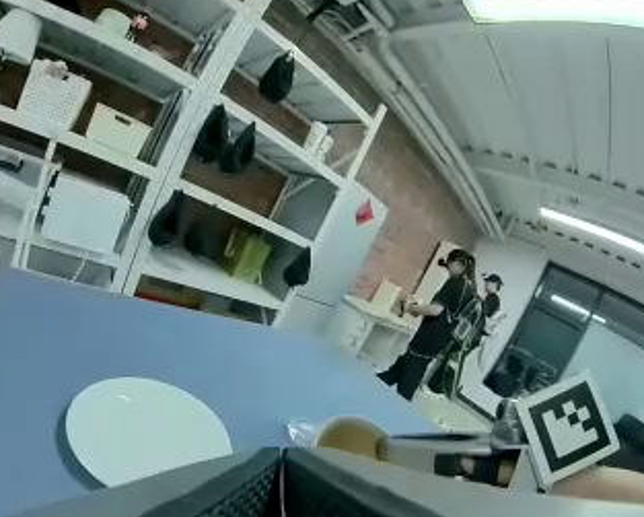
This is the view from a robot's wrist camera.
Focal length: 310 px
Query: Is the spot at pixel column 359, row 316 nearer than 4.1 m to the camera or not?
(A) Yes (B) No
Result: (A)
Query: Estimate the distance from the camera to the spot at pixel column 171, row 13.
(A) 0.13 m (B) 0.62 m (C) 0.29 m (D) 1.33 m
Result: (D)
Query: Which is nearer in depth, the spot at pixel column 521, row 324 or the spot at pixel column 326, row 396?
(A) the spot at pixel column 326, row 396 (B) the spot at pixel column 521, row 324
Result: (A)
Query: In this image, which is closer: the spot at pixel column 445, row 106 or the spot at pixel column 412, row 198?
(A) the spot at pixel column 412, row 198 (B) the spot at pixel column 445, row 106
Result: (B)
